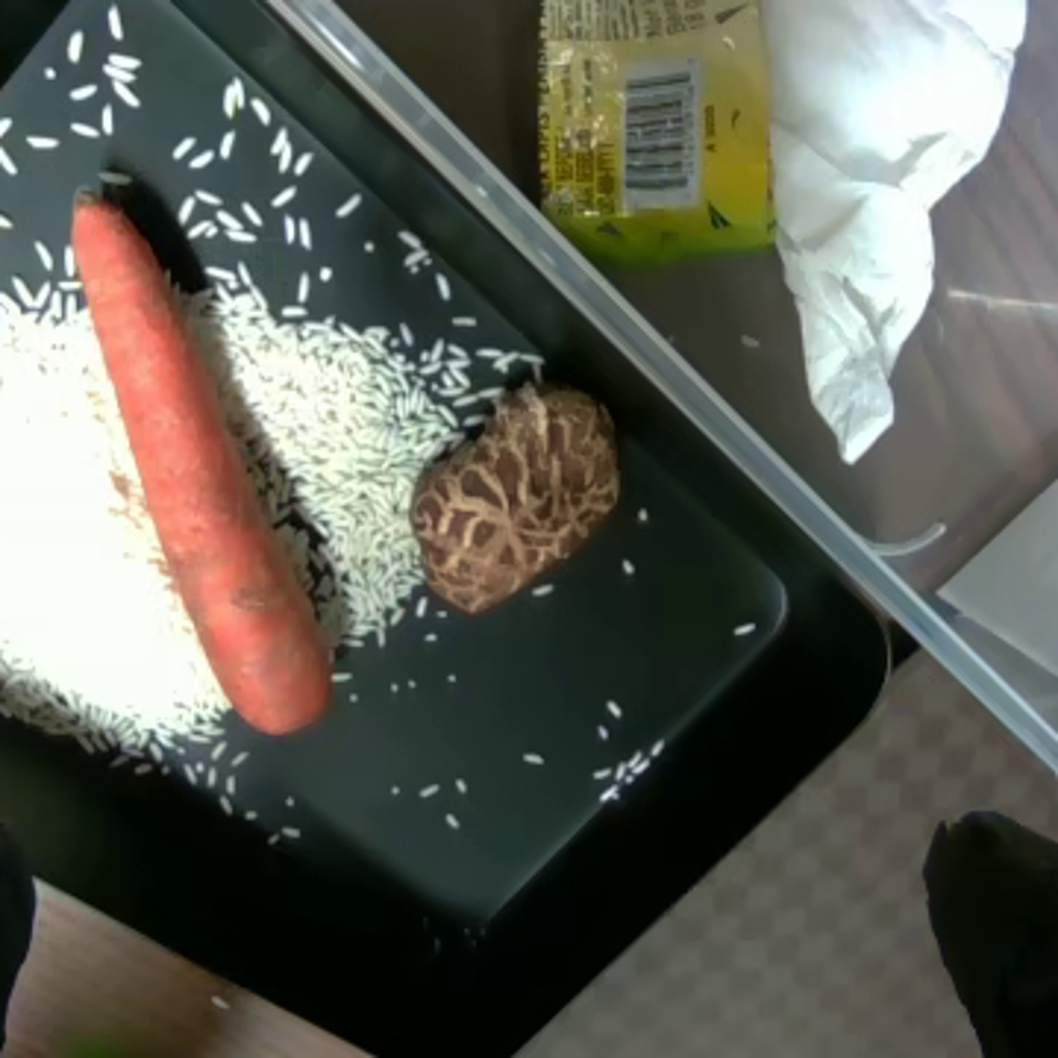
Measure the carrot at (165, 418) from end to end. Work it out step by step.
Real size ≈ 13.3 cm
Opposite edges: (74, 207), (300, 727)
Apparent size = √((300 - 74)² + (727 - 207)²) = 567 px
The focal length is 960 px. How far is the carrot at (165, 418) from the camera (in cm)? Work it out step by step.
Depth = focal length · real size / apparent size = 960 · 13.3 / 567 = 22.5 cm
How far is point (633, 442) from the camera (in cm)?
26.4
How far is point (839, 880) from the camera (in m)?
0.336
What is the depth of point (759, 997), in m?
0.348
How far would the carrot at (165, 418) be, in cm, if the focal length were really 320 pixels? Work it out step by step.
Depth = focal length · real size / apparent size = 320 · 13.3 / 567 = 7.5 cm
